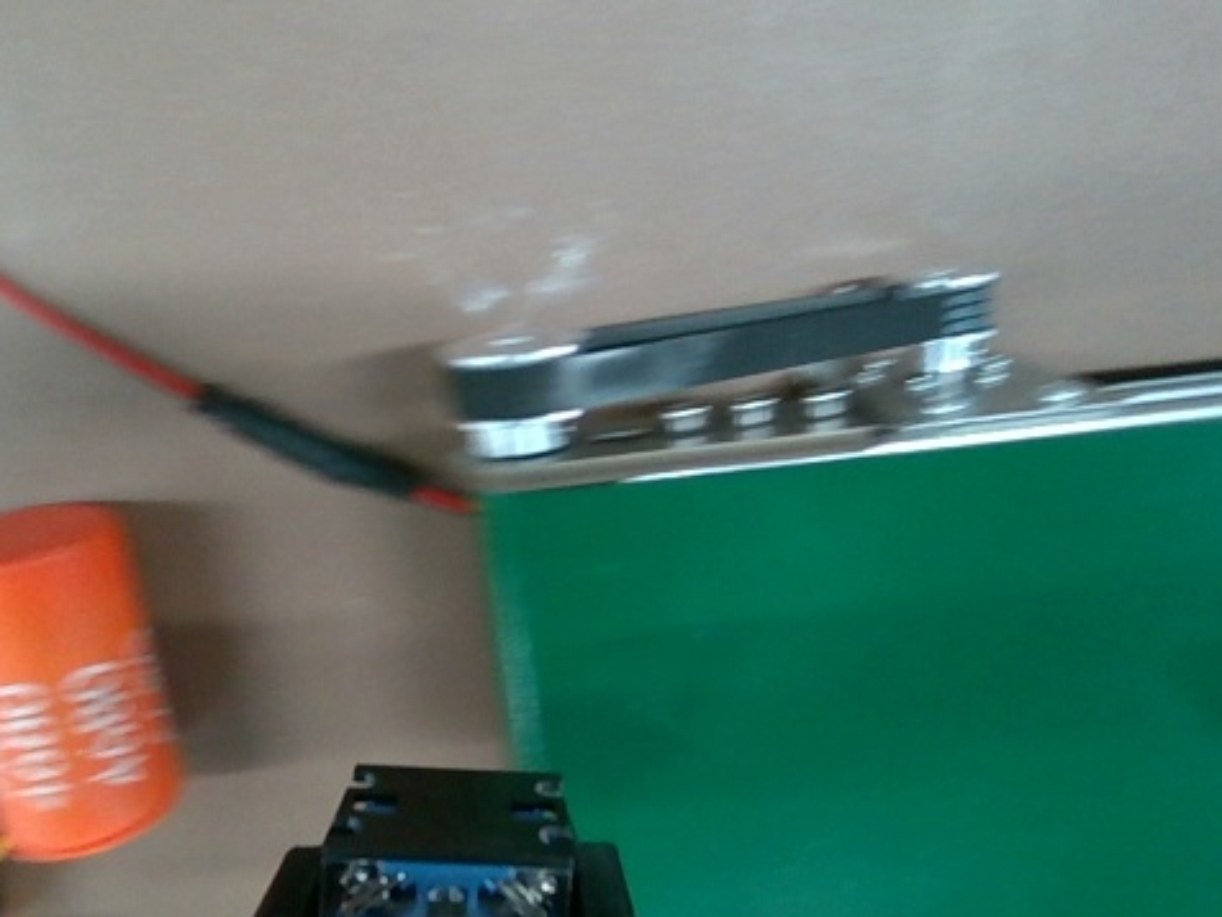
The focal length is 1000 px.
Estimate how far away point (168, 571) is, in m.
0.274
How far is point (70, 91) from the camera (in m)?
0.229
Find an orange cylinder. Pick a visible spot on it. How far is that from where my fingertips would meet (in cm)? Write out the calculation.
Where the fingertips would meet: pixel (454, 901), depth ≈ 16.4 cm
Orange cylinder: pixel (26, 592), depth ≈ 23.0 cm
Forward = object depth - fingertip depth = 23.0 - 16.4 = 6.6 cm
Right of the fingertips ≈ -10.4 cm
Down from the fingertips ≈ -4.7 cm
Distance = √(forward² + right² + down²) = √(6.6² + (-10.4)² + (-4.7)²) = 13.2 cm
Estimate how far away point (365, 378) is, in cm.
25.7
